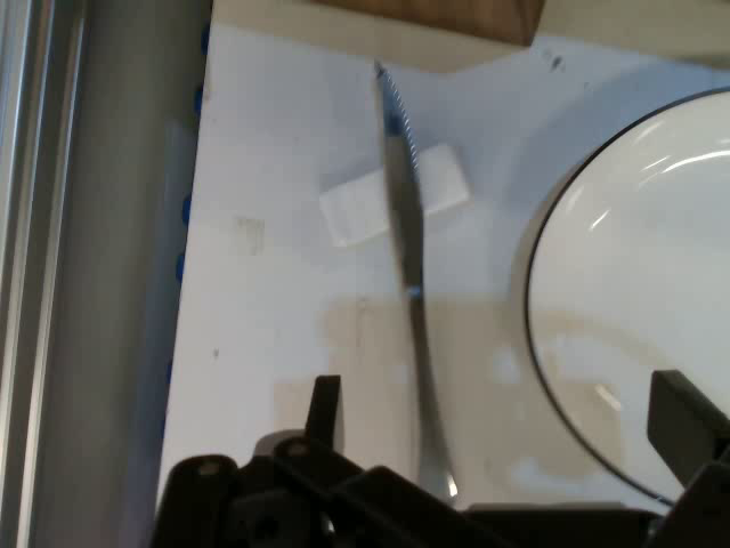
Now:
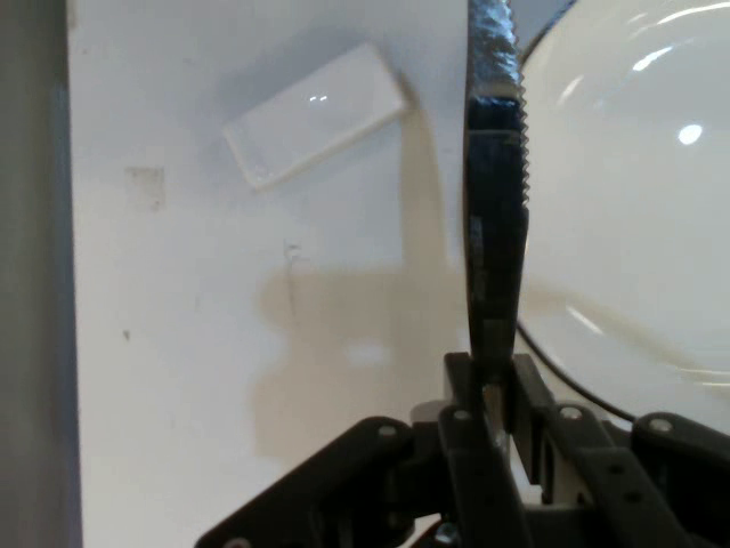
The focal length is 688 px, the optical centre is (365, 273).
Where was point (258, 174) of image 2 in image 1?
[342, 237]
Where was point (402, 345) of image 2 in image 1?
[444, 395]
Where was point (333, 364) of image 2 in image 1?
[383, 404]
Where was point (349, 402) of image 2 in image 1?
[393, 438]
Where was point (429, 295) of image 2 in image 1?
[472, 356]
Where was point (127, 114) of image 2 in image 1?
[242, 174]
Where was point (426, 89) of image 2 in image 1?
[490, 185]
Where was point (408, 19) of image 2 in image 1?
[483, 127]
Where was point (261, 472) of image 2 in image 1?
hidden
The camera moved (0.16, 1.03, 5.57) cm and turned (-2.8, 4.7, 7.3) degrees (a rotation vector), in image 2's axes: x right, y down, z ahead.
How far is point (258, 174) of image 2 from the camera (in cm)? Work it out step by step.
Match in image 1: (342, 237)
Lens distortion: small
Corrected for the turn = (342, 237) rotated by (2.8, -4.7, -7.3) degrees = (279, 210)
Parallax in y = 210 - 174 = 36 px
Pixels from centre = 210 - 273 = -63 px
Depth = (focal length * move down - pixels from centre * move ahead) / parallax = (688 * 1.03 - (-63) * 5.57) / 36 = (708.64 - (-350.91)) / 36 = 1059.55 / 36 = 29.4 cm
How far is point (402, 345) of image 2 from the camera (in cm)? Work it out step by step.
Match in image 1: (444, 395)
Lens distortion: small
Corrected for the turn = (444, 395) rotated by (2.8, -4.7, -7.3) degrees = (400, 353)
Parallax in y = 353 - 345 = 8 px, too small to triangulate
Depth: about 30.0 cm
